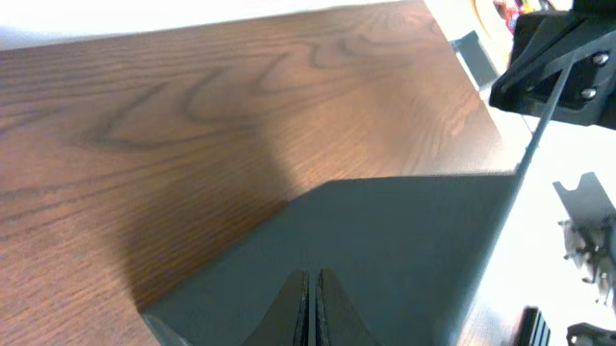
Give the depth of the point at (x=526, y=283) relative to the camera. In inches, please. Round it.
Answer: About 27 inches
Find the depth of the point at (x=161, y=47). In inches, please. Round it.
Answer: About 15 inches
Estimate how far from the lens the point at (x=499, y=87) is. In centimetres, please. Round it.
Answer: About 19 centimetres
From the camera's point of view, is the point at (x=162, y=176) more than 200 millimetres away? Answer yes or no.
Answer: Yes
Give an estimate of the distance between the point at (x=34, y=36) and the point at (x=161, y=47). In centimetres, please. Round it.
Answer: About 11 centimetres
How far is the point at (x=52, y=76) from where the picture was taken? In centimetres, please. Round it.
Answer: About 30 centimetres
